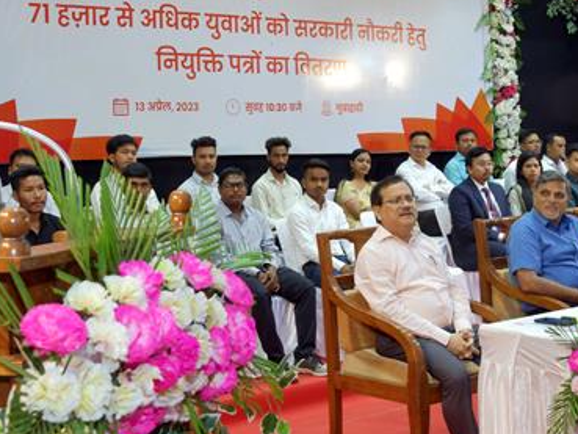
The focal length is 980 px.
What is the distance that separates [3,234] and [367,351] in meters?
2.63

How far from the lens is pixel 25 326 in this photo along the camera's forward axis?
113 cm

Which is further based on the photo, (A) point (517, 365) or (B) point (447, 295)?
(B) point (447, 295)

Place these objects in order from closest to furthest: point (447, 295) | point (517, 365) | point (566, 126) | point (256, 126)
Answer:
point (517, 365) → point (447, 295) → point (256, 126) → point (566, 126)

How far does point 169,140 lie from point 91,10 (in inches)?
37.2

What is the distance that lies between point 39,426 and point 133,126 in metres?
4.92

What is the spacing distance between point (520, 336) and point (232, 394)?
1722 mm

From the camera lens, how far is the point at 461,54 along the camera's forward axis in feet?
26.1

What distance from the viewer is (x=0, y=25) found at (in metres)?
5.36

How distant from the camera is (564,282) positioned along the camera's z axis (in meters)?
4.17

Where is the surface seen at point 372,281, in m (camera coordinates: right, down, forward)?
(0.30, 0.23, 3.63)

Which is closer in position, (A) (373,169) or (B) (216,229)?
(B) (216,229)

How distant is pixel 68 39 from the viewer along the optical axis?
18.5 ft

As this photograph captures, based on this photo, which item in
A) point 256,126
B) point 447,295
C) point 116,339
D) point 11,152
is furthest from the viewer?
point 256,126

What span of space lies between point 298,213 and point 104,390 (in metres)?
4.71

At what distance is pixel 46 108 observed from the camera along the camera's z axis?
5545mm

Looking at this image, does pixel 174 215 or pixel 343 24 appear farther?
pixel 343 24

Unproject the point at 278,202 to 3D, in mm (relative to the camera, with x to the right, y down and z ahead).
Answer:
(-72, -92, 6303)

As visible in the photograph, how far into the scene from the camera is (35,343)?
1123 millimetres

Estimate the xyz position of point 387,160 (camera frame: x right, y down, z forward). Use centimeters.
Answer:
(75, -43, 755)

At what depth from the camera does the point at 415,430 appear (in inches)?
131

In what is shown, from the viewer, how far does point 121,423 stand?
1171 mm

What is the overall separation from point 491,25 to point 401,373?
5325mm
